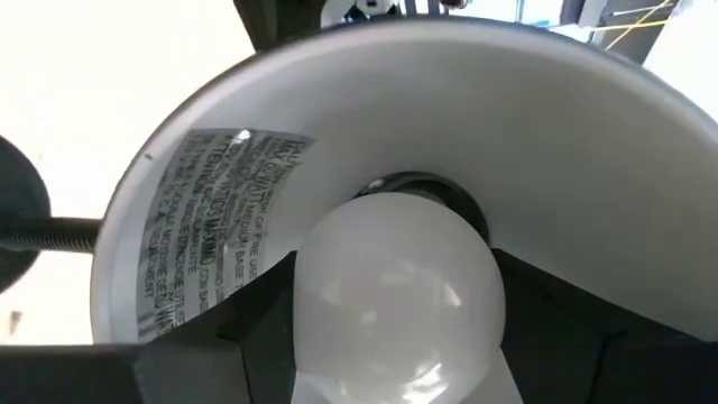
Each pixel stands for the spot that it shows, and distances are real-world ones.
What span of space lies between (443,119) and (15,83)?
1.111 feet

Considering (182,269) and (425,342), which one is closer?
(425,342)

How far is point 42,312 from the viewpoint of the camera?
0.922 ft

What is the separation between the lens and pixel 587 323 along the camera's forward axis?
6.2cm

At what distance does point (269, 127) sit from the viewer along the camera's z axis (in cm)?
9.2

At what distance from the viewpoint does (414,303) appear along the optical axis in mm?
77

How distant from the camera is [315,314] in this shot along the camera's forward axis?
8.0 cm

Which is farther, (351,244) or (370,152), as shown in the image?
(370,152)

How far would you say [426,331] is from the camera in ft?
0.251

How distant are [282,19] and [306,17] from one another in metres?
0.011

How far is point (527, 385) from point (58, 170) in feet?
1.212

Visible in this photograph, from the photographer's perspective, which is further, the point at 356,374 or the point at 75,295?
the point at 75,295

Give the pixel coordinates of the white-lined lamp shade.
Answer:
[235, 168]

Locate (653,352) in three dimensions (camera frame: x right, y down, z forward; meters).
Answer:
(0.039, 0.020, 0.049)

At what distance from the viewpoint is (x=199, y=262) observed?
104 millimetres

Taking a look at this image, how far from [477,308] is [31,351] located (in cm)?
7.2

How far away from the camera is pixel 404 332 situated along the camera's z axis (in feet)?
0.252

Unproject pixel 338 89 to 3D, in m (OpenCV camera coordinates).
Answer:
(-0.007, -0.028, 0.088)
